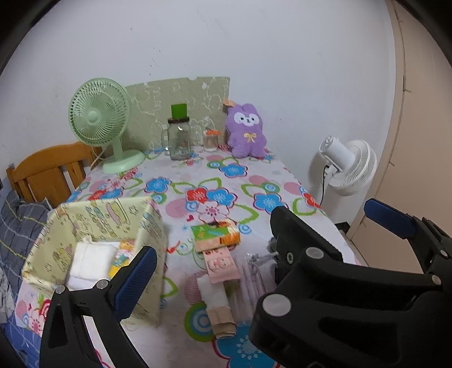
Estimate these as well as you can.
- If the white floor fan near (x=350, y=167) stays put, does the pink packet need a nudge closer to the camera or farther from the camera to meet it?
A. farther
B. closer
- A.
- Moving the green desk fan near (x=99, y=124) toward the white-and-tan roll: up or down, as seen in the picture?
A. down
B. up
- A.
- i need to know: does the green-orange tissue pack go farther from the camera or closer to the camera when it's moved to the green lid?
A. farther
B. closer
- A.
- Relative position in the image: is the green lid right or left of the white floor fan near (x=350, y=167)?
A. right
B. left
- B.
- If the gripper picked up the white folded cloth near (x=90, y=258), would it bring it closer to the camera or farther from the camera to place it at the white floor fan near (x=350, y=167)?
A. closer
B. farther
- B.
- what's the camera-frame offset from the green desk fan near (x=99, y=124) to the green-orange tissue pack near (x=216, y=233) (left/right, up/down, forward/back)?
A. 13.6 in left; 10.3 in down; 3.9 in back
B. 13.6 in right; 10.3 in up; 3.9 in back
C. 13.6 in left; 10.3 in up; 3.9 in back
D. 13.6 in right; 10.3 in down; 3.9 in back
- D.
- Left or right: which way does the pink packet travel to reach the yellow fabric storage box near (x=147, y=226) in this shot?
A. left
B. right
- A.
